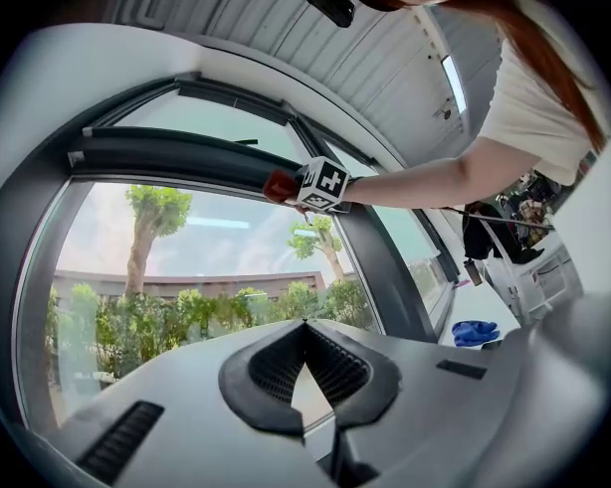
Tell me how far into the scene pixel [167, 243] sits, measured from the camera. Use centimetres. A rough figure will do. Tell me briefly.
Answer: The camera is separated from pixel [167, 243] by 26 centimetres.
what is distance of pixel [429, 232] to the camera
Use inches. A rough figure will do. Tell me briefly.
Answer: The camera sees pixel [429, 232] at a depth of 62 inches.
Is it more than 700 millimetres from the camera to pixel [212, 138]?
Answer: Nope
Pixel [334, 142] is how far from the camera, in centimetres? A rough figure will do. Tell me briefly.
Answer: Seen from the camera, pixel [334, 142] lies at a depth of 167 centimetres.
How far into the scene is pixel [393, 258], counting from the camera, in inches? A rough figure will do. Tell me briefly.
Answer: The distance between the lens and pixel [393, 258] is 16 inches.
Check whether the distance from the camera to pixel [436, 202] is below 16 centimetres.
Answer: Nope
